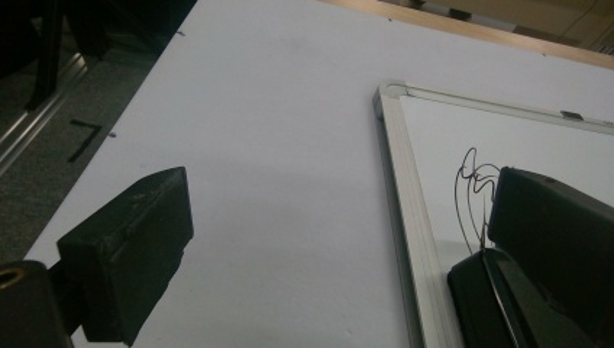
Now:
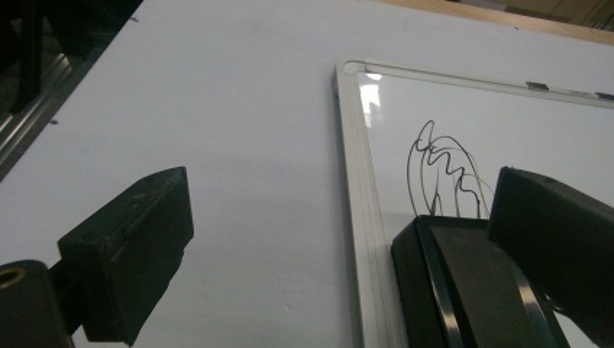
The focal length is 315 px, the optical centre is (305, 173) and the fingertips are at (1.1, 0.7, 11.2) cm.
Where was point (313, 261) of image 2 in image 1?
[370, 286]
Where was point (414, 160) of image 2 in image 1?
[461, 187]
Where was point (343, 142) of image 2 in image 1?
[393, 167]
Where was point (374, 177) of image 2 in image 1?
[425, 204]
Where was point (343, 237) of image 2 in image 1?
[396, 261]
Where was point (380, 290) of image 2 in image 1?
[440, 319]
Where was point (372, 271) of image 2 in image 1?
[432, 300]
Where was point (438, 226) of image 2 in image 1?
[503, 261]
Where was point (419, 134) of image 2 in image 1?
[463, 161]
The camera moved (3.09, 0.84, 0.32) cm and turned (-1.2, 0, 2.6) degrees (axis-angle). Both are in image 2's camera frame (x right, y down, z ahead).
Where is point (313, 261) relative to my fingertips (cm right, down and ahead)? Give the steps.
Match in image 1: (370, 286)
Lens distortion: small
With the camera's turn undone = (370, 286) rotated by (1.2, 0, -2.6) degrees = (374, 276)
Shift in x = 374 - 313 = 61 px
Pixels from centre = 374 - 305 = 69 px
Depth = (focal length × move right - pixels from centre × move ahead) / shift = (315 × 3.09 - 69 × 0.32) / 61 = (973.35 - 22.08) / 61 = 951.27 / 61 = 15.6 cm
Right of the camera = (x - centre x) × depth / focal length = (313 - 305) × 15.6 / 315 = 0.4 cm
Down from the camera = (y - centre y) × depth / focal length = (261 - 173) × 15.6 / 315 = 4.4 cm
Offset = (right, down, depth) - fingertips = (0.4, 4.4, 15.6) - (1.1, 0.7, 11.2) = (-0.7, 3.7, 4.4) cm
If I closed now, would that point be between the fingertips? no
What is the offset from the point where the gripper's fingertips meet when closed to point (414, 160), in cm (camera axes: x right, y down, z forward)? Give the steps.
Match in image 1: (461, 187)
Lens distortion: small
With the camera's turn undone = (461, 187) rotated by (1.2, 0, -2.6) degrees = (461, 173)
Shift in x = 461 - 414 = 47 px
Pixels from centre = 461 - 305 = 156 px
Depth = (focal length × move right - pixels from centre × move ahead) / shift = (315 × 3.09 - 156 × 0.32) / 47 = (973.35 - 49.92) / 47 = 923.43 / 47 = 19.6 cm
Right of the camera = (x - centre x) × depth / focal length = (414 - 305) × 19.6 / 315 = 6.8 cm
Down from the camera = (y - centre y) × depth / focal length = (160 - 173) × 19.6 / 315 = -0.8 cm
Offset = (right, down, depth) - fingertips = (6.8, -0.8, 19.6) - (1.1, 0.7, 11.2) = (5.7, -1.5, 8.4) cm
If I closed now, would that point be between the fingertips? no
